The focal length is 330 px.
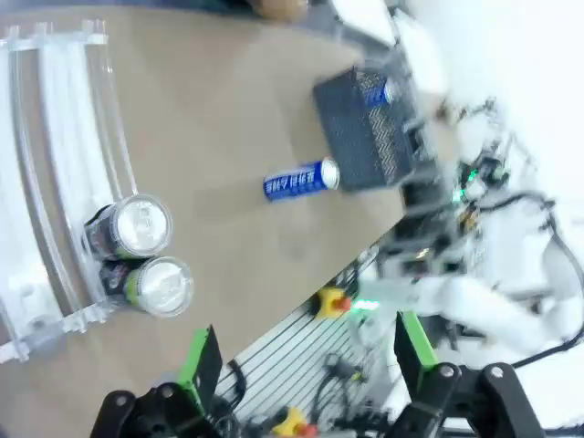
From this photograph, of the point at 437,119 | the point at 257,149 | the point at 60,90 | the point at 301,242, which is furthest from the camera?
the point at 437,119

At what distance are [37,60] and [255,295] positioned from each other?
1.620 ft

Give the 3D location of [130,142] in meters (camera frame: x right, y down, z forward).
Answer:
(-0.221, -0.111, 0.406)

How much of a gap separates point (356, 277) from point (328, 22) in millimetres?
850

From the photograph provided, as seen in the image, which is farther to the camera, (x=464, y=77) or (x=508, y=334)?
(x=464, y=77)

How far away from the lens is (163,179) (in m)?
0.44

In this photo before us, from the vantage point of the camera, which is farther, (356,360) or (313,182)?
(356,360)

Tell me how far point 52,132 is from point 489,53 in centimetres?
406.6

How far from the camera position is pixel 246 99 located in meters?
0.58

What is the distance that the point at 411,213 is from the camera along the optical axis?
2.47 m

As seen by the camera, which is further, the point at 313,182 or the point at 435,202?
the point at 435,202

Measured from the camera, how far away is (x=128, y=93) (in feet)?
1.33

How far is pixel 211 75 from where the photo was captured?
52.3 centimetres

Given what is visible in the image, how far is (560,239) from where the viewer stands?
66.6cm

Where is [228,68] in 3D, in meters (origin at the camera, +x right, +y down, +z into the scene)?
(-0.117, -0.284, 0.555)

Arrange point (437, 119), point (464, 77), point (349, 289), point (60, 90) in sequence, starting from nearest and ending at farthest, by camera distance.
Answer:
1. point (60, 90)
2. point (349, 289)
3. point (437, 119)
4. point (464, 77)

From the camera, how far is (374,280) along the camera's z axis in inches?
40.35

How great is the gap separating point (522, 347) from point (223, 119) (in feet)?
2.96

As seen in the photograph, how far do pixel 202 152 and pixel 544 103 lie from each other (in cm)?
388.8

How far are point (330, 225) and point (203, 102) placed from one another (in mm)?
394

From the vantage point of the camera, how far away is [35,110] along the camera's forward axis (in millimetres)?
299

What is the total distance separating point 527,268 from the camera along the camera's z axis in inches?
90.55

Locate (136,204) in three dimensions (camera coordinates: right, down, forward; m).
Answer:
(-0.136, -0.017, 0.266)
